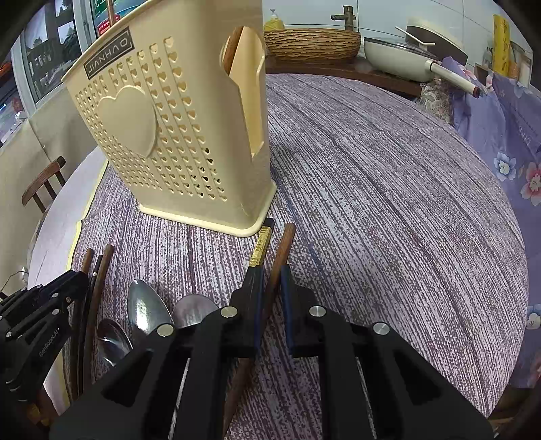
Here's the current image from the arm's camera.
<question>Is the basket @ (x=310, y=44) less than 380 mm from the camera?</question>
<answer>No</answer>
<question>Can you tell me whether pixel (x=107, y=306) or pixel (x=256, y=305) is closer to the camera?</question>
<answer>pixel (x=256, y=305)</answer>
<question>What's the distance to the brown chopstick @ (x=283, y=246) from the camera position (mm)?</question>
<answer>139</answer>
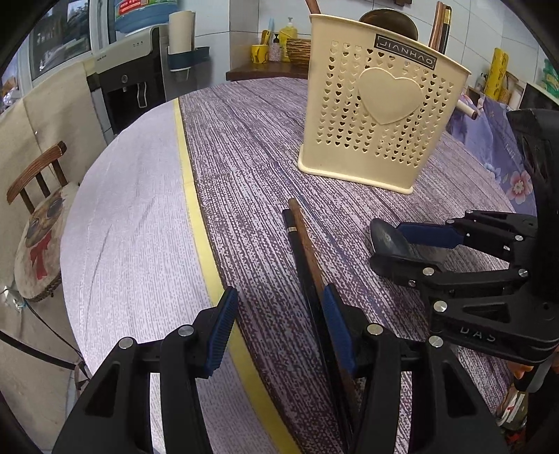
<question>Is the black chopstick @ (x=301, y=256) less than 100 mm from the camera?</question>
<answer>No</answer>
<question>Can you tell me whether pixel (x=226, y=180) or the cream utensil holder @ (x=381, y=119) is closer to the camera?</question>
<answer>cream utensil holder @ (x=381, y=119)</answer>
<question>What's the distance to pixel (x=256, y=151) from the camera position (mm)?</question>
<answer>229</answer>
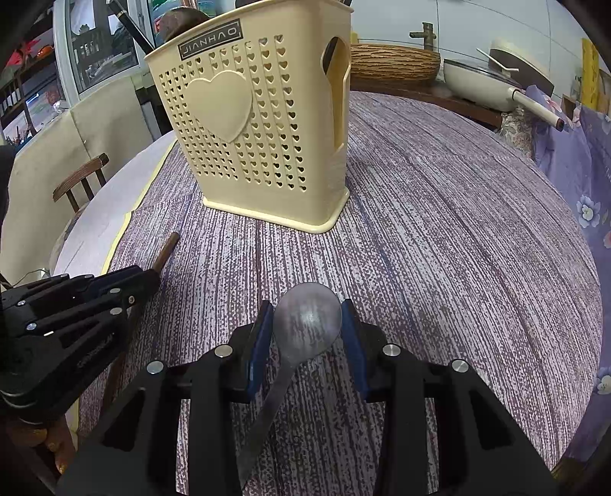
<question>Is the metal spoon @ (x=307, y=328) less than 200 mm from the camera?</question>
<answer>Yes</answer>
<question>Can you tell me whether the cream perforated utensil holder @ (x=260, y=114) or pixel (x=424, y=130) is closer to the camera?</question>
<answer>cream perforated utensil holder @ (x=260, y=114)</answer>
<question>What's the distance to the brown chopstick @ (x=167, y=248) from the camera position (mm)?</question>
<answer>173</answer>
